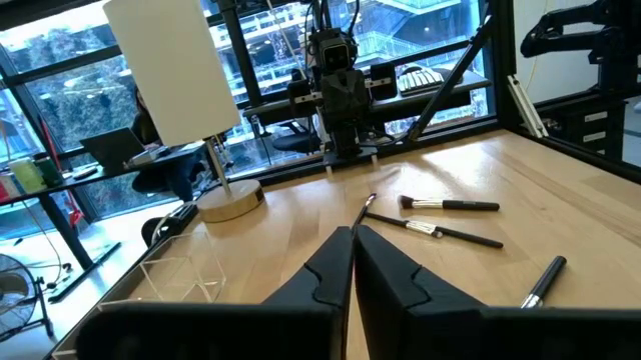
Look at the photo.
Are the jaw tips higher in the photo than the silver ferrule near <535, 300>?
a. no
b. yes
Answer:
b
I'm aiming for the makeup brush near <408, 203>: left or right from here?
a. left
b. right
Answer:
b
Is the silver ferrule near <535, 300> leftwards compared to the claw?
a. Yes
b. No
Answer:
b
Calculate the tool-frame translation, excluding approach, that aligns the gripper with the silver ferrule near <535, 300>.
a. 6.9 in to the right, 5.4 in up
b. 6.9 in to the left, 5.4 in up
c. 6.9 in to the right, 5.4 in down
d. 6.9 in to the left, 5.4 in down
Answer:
c
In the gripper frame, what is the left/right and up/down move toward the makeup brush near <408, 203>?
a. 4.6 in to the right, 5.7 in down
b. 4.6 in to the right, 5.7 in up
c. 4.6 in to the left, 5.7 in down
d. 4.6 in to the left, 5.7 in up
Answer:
a
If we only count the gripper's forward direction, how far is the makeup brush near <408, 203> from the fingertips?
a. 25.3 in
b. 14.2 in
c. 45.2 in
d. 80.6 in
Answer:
b
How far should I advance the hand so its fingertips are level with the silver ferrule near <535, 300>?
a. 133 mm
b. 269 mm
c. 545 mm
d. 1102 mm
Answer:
a
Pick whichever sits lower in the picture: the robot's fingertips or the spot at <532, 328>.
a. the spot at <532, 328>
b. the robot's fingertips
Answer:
a
